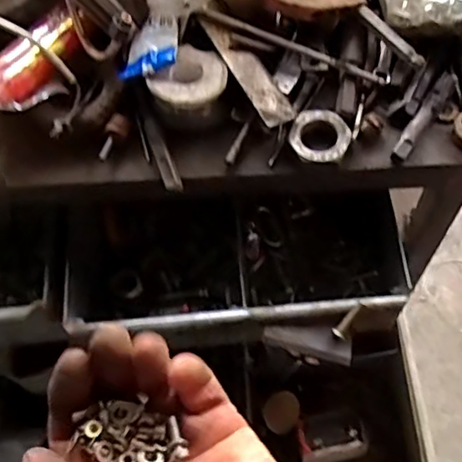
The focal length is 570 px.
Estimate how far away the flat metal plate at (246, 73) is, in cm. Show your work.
Endpoints: (202, 17), (274, 127)
Physical size ~ 9.0 cm
Size in pixels = sqrt((274 - 202)**2 + (127 - 17)**2) = 131 px
Depth = focal length * physical size / size in pixels = 570 * 9.0 / 131 = 39.2 cm
